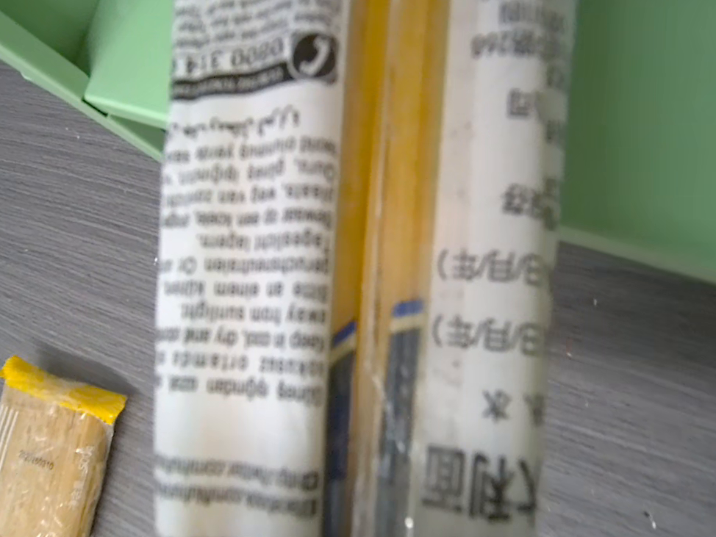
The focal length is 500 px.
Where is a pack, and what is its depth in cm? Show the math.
Pixel: (248, 300)
Edges: (160, 270), (548, 294)
Size in pixels = √((548 − 160)² + (294 − 270)²) = 389 px
Real size ≈ 5.1 cm
Depth = focal length × real size ÷ size in pixels = 500 × 5.1 ÷ 389 = 6.6 cm
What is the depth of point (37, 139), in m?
0.368
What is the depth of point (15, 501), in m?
0.274
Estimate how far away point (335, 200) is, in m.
0.067
